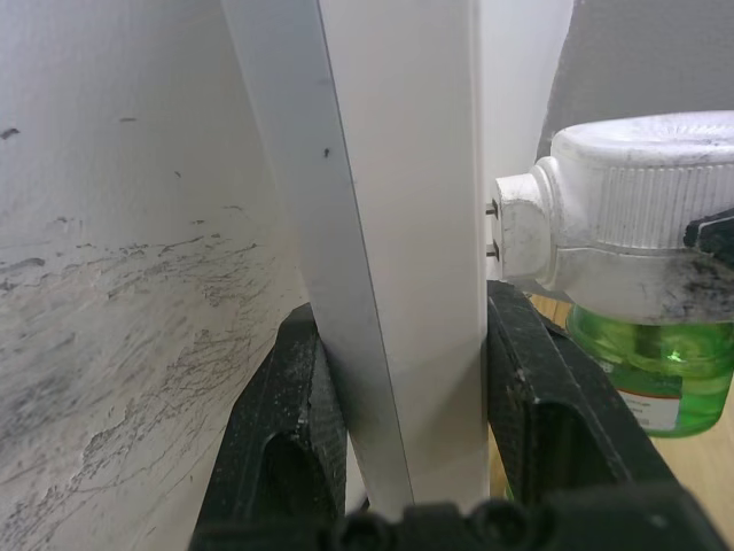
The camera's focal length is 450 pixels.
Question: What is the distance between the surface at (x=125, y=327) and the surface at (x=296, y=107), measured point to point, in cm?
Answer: 6.7

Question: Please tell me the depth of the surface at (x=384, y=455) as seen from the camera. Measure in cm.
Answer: 8.7

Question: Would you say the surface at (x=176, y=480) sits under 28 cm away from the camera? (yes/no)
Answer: yes

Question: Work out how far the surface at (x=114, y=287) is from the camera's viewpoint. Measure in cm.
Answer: 9.2

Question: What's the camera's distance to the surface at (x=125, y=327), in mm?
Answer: 97

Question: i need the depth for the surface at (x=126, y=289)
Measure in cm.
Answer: 9.5

